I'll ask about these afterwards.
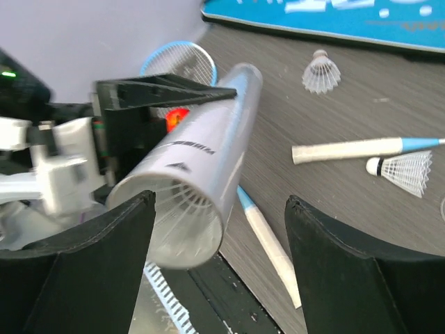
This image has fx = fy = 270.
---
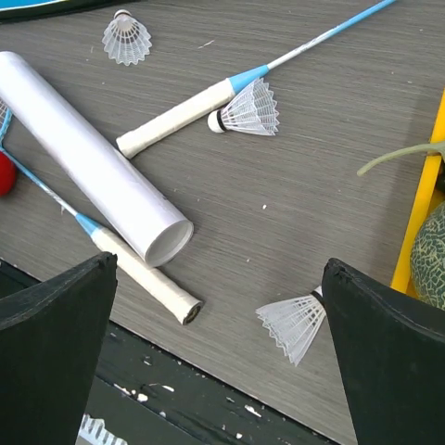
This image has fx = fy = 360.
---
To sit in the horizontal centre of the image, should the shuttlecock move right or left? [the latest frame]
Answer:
Right
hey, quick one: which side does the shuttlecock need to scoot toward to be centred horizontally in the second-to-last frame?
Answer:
Left
